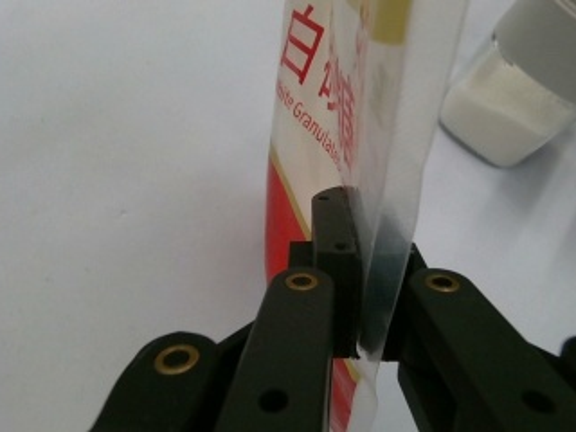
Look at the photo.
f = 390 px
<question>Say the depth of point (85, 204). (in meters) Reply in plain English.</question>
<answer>Point (85, 204) appears at a camera distance of 0.192 meters.</answer>
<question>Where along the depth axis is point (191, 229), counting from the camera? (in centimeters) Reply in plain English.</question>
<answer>The camera sees point (191, 229) at a depth of 19.9 centimeters.</answer>
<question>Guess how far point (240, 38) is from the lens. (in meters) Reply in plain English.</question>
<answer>From where the picture was taken, point (240, 38) is about 0.265 meters away.</answer>
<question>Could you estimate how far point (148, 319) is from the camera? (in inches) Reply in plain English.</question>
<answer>The distance from the camera to point (148, 319) is 6.9 inches.</answer>
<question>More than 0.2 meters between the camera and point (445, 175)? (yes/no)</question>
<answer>yes</answer>
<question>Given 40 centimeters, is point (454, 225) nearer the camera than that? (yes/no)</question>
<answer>yes</answer>
